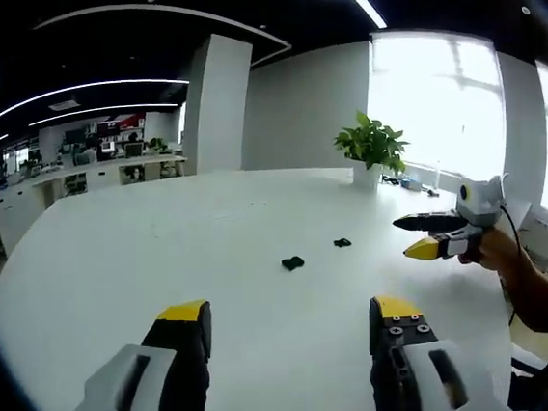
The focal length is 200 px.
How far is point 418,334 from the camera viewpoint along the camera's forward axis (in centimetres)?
5.9

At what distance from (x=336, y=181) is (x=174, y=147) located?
13.182 feet

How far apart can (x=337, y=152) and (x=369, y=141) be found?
1627 mm

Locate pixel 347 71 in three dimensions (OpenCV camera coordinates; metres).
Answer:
(0.892, -1.667, 2.019)

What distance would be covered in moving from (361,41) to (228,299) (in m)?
2.896

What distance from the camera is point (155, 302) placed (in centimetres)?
18.4

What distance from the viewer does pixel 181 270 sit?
250 millimetres

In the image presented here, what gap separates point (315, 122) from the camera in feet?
8.268

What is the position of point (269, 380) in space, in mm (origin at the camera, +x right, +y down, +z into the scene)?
(-6, 138, 117)

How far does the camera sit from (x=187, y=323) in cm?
7.8

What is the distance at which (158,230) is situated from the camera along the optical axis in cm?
35.9

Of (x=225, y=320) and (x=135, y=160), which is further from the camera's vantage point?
(x=135, y=160)

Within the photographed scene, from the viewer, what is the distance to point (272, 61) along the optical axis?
2.866 m

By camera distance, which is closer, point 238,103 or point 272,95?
point 238,103

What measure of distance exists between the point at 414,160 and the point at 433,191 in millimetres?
1072

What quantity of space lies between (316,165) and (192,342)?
2.690 meters

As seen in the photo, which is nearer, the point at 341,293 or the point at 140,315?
the point at 140,315

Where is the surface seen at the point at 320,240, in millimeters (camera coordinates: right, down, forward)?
(86, 65, 364)

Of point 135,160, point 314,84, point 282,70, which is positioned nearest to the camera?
point 135,160

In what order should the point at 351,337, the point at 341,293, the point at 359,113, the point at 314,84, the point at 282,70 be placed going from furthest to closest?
the point at 282,70 > the point at 314,84 > the point at 359,113 > the point at 341,293 > the point at 351,337

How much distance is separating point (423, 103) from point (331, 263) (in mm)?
2314

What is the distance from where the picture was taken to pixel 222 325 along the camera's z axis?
172mm

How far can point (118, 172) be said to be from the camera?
1.550m
